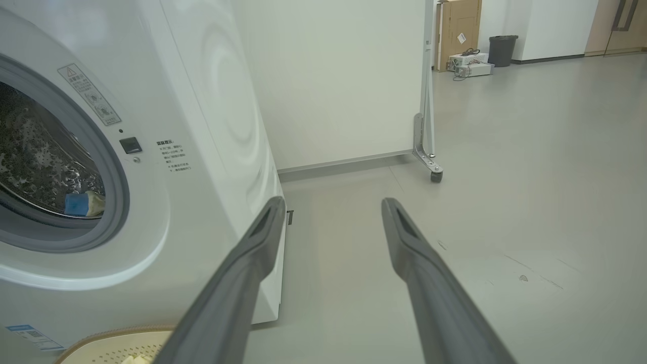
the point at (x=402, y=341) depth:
50.8 cm
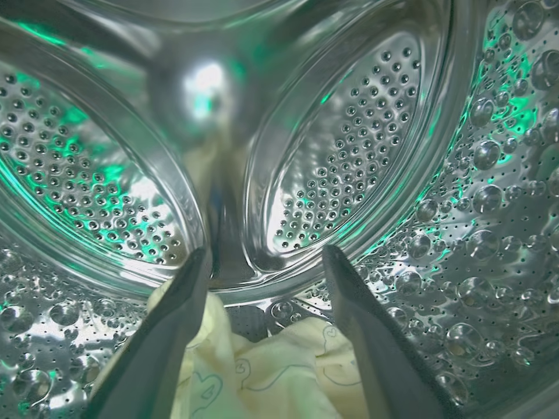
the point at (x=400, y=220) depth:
30.3 cm
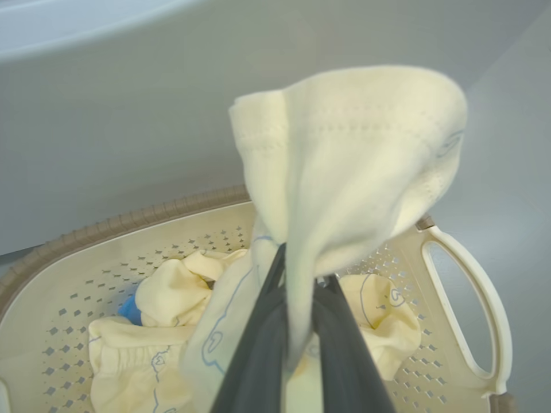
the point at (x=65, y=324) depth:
20.7 cm
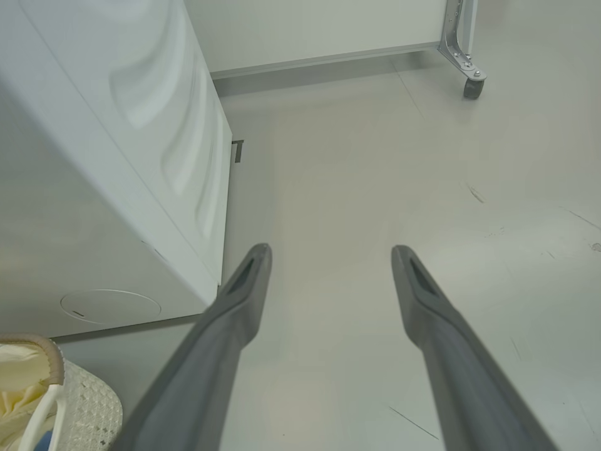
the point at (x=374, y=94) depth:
81.6 cm
